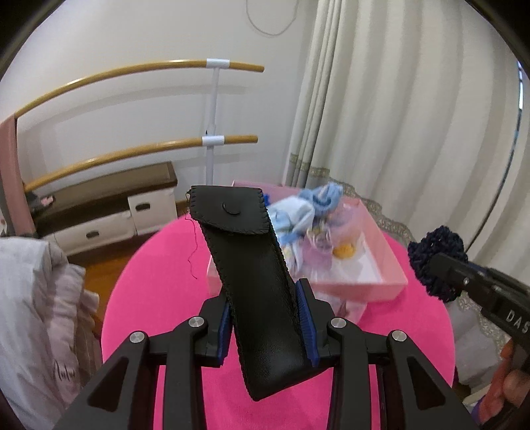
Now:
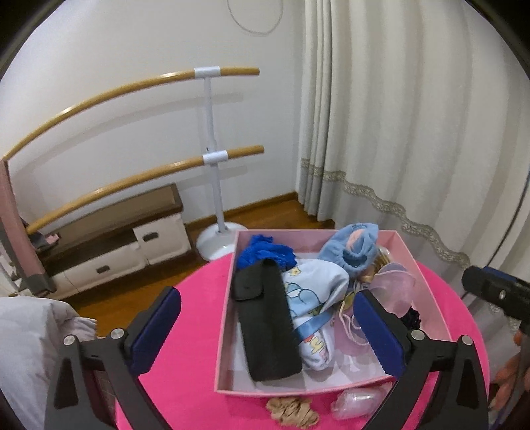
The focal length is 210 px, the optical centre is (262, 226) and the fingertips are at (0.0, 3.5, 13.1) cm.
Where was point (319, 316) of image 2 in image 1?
[290, 234]
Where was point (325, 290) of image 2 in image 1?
[295, 214]
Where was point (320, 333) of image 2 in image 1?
[291, 247]
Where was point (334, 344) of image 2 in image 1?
[302, 260]
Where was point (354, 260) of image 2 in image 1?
[321, 204]
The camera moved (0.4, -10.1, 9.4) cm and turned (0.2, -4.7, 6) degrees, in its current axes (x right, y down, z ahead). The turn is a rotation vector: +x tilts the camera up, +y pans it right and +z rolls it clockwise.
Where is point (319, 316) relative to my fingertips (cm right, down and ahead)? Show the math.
In image 1: (290, 234)
Lens distortion: too large to triangulate
Depth ≈ 24.7 cm
Right of the camera ≈ 7.4 cm
Down from the camera ≈ 11.6 cm
From the fingertips = (right, down, depth) − fingertips = (7.4, 11.6, 24.7) − (0.0, 3.5, 13.1) = (7.4, 8.1, 11.6) cm
Is that point where the fingertips would close? no
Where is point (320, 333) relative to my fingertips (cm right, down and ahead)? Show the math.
In image 1: (291, 247)
Lens distortion: too large to triangulate
Depth ≈ 23.0 cm
Right of the camera ≈ 7.3 cm
Down from the camera ≈ 13.4 cm
From the fingertips = (right, down, depth) − fingertips = (7.3, 13.4, 23.0) − (0.0, 3.5, 13.1) = (7.3, 9.9, 9.9) cm
Is that point where the fingertips would close? no
